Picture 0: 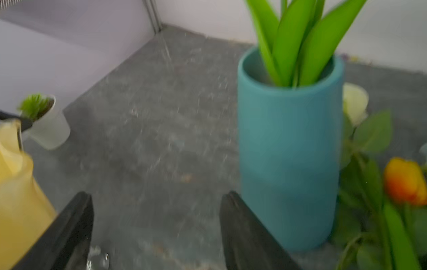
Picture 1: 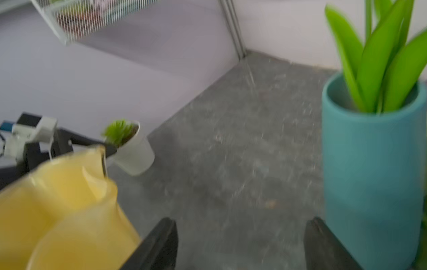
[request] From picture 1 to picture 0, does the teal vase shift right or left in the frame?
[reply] Left.
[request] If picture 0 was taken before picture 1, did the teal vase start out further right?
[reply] No.
